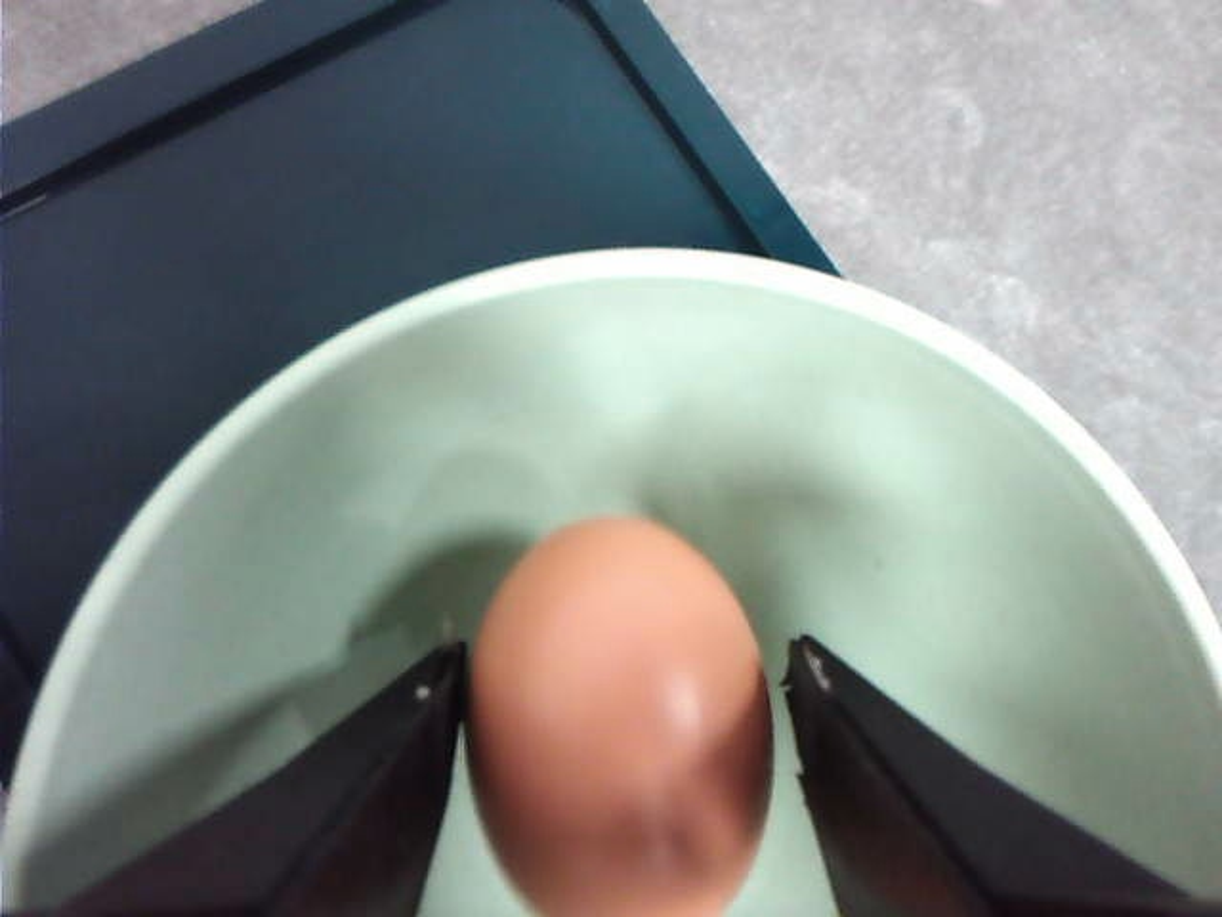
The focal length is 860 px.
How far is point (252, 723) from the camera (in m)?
0.11
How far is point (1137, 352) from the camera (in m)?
0.18
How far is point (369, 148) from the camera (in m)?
0.17
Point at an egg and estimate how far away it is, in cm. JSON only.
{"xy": [621, 721], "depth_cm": 9.9}
